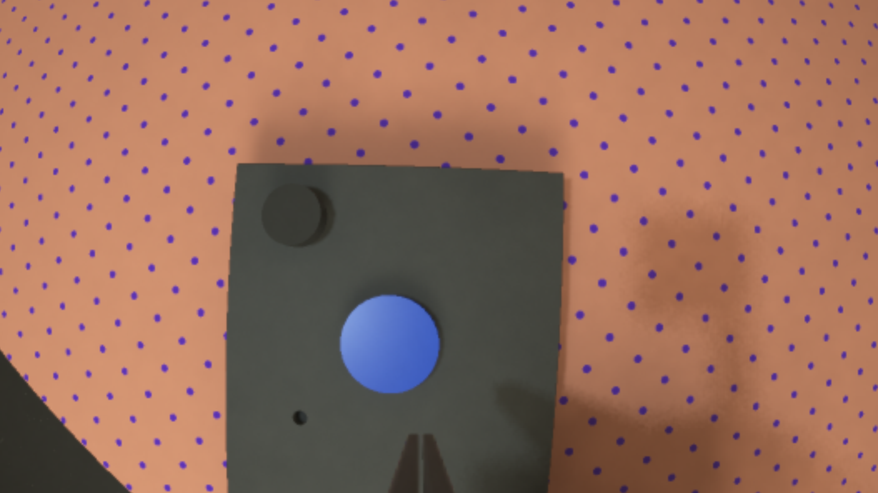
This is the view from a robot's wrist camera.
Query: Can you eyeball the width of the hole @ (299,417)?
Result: Approximately 0.7 centimetres.
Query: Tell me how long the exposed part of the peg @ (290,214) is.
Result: Approximately 1.3 centimetres.
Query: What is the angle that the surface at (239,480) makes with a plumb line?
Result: Approximately 90 deg.
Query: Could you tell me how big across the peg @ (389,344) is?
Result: Approximately 4.1 centimetres.
